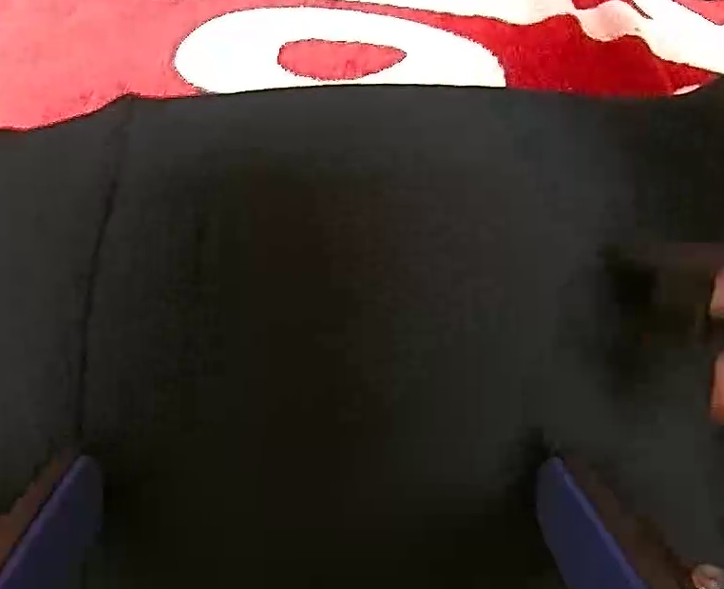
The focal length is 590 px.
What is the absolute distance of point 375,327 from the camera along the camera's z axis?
138mm

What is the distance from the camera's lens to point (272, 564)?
0.116 m

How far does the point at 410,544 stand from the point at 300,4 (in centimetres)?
19.8

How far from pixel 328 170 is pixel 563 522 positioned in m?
0.103

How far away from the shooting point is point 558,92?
16.5cm

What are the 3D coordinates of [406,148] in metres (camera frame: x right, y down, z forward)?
(0.012, -0.039, 0.155)

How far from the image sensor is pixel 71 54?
0.672 feet

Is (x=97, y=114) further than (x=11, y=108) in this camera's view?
No

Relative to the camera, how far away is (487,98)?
163 mm

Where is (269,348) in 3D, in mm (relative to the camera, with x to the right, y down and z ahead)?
(-21, 13, 134)

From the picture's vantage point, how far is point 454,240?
14.7 cm

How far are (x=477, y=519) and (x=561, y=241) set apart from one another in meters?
0.074

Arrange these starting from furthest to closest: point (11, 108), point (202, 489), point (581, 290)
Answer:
point (11, 108) > point (581, 290) > point (202, 489)

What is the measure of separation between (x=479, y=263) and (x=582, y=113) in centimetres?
6.3

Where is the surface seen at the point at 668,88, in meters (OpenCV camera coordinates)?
(0.125, -0.082, 0.203)

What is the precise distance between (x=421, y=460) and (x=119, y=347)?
0.246 feet

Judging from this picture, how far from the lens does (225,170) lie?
0.490 ft

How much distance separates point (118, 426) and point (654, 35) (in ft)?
0.831

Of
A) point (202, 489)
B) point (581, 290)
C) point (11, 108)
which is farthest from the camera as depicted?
point (11, 108)

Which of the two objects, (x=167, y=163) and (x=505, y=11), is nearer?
(x=167, y=163)

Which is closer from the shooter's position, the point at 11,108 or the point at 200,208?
the point at 200,208

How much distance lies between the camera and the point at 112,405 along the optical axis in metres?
0.125

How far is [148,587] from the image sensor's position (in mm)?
111
